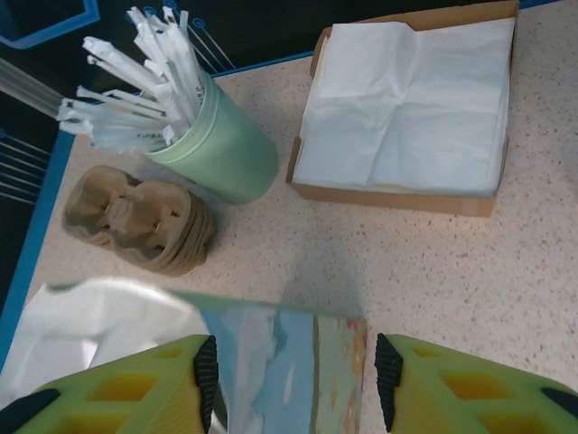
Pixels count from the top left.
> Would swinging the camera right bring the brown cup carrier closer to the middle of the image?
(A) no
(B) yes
A
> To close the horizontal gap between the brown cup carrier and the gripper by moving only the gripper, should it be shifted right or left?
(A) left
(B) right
A
